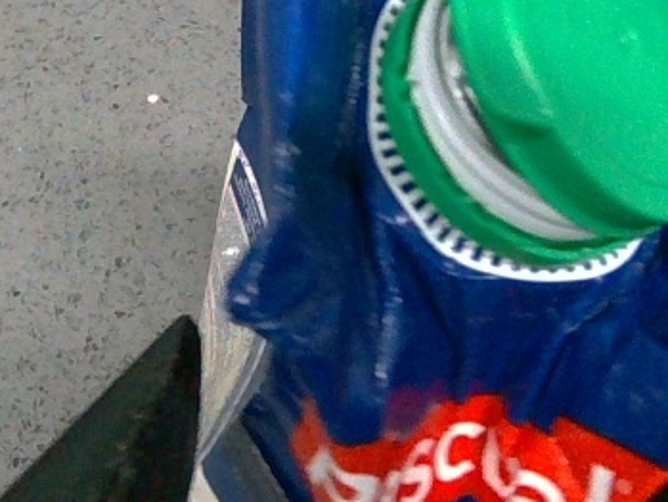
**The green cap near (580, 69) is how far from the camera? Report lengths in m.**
0.060 meters

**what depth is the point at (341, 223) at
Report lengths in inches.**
2.6 inches

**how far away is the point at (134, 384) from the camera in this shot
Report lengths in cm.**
8.4 centimeters

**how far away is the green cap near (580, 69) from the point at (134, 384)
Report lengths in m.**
0.056 meters

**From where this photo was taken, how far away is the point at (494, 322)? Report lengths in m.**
0.068 meters

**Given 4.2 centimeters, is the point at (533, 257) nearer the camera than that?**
No

